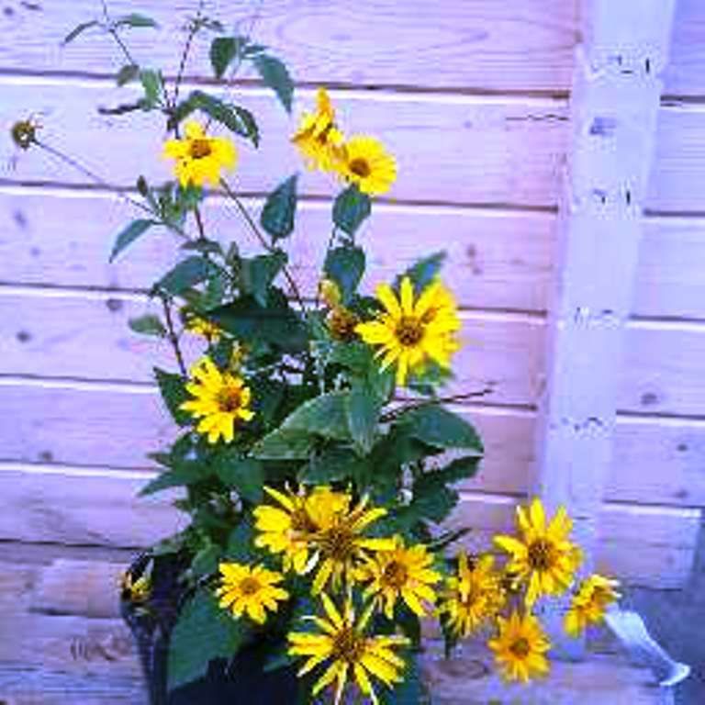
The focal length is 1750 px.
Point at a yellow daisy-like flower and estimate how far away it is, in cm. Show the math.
Pixel: (413, 328)
Endpoints: (377, 352), (454, 302)
Apparent size = √((454 - 377)² + (352 - 302)²) = 92 px
Real size ≈ 6.2 cm
Depth = focal length · real size / apparent size = 1750 · 6.2 / 92 = 117.9 cm
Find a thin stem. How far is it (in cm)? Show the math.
Pixel: (263, 241)
Endpoints: (221, 178), (307, 311)
Apparent size = √((307 - 221)² + (311 - 178)²) = 158 px
Real size ≈ 12.1 cm
Depth = focal length · real size / apparent size = 1750 · 12.1 / 158 = 134.0 cm
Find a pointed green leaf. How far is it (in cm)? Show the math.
Pixel: (281, 209)
Endpoints: (273, 240), (295, 173)
Apparent size = √((295 - 273)² + (240 - 173)²) = 71 px
Real size ≈ 5.3 cm
Depth = focal length · real size / apparent size = 1750 · 5.3 / 71 = 130.6 cm
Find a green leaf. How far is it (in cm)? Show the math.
Pixel: (202, 639)
Endpoints: (168, 687), (223, 609)
Apparent size = √((223 - 168)² + (687 - 609)²) = 95 px
Real size ≈ 7.3 cm
Depth = focal length · real size / apparent size = 1750 · 7.3 / 95 = 134.5 cm
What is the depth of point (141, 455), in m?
1.755
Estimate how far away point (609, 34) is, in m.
1.379
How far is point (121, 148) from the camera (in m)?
1.591
